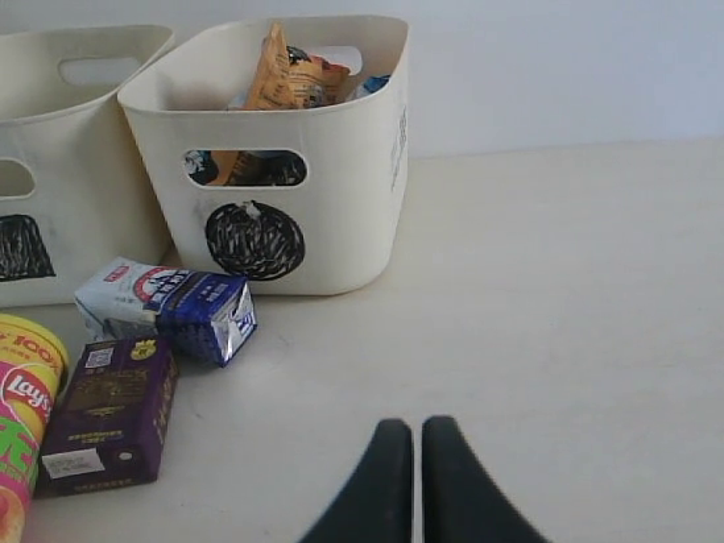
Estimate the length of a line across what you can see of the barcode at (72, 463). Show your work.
Physical span ≈ 2.6 cm
Endpoints: (46, 467), (100, 460)
Span in pixels = √((100 − 46)² + (467 − 460)²) = 54 px
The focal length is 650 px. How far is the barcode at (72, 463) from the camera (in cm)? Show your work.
Depth = focal length × physical span / span in pixels = 650 × 2.6 / 54 = 31.3 cm
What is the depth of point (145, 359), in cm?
37.7
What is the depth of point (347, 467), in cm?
34.7
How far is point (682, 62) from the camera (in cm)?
64.5
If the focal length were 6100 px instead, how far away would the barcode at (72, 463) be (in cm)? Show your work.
Depth = focal length × physical span / span in pixels = 6100 × 2.6 / 54 = 293.7 cm
